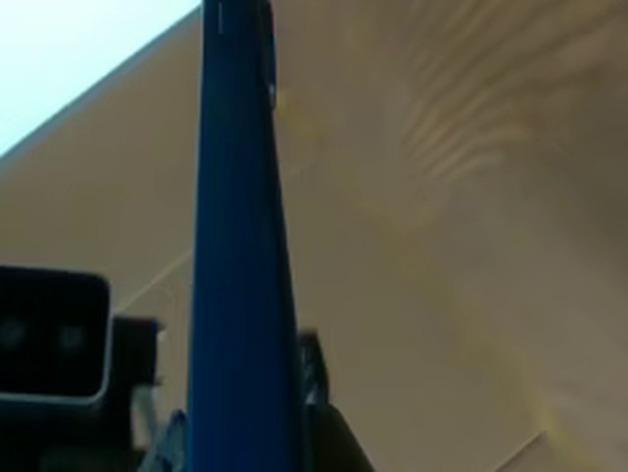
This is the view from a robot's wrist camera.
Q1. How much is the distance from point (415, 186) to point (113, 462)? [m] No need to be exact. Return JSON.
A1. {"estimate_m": 0.53}

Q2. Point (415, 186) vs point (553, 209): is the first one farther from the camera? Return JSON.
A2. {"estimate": true}

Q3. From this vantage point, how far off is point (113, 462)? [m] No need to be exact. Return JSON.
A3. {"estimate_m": 0.22}

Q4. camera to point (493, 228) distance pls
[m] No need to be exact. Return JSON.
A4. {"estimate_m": 0.62}

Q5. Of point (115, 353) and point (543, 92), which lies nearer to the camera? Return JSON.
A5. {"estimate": "point (115, 353)"}

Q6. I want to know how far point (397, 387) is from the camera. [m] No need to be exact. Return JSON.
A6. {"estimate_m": 0.94}

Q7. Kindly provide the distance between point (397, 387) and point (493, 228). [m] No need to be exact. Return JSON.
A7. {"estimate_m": 0.37}

